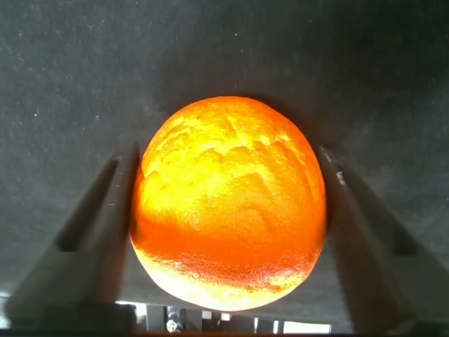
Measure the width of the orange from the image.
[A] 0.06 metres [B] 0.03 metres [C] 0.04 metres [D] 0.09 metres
A
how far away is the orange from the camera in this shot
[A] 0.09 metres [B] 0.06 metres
A
